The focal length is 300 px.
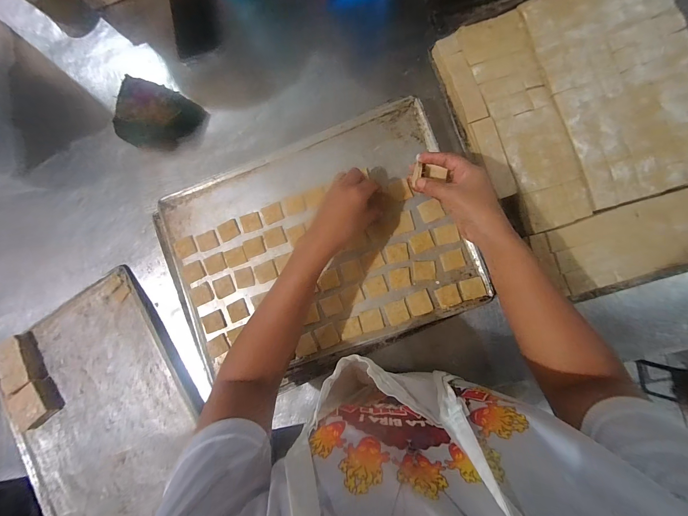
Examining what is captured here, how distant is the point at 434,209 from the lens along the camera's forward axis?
1.462 ft

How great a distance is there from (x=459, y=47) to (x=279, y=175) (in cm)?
33.8

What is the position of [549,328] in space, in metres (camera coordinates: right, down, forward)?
(0.248, 0.085, 0.360)

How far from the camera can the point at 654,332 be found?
44.1cm

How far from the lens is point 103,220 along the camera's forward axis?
55.4 centimetres

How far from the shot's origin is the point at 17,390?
51.6 cm

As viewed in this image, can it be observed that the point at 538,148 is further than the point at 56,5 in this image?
No

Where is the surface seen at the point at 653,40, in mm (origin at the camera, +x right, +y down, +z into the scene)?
(433, -305, 418)

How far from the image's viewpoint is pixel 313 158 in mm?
470

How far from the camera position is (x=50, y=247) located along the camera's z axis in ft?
1.823

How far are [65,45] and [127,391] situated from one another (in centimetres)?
65.7

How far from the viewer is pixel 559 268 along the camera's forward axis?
0.427 meters

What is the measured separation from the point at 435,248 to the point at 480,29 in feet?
1.118

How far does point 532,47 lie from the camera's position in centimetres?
44.1

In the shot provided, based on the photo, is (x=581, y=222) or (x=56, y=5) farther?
(x=56, y=5)

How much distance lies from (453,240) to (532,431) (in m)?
0.457

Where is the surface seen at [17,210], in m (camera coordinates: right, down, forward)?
(-0.619, -0.091, 0.565)

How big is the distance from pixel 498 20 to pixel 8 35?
882 mm

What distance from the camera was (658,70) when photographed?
41.7cm

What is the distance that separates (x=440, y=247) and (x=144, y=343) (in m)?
0.567

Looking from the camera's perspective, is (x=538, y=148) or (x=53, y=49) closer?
(x=538, y=148)
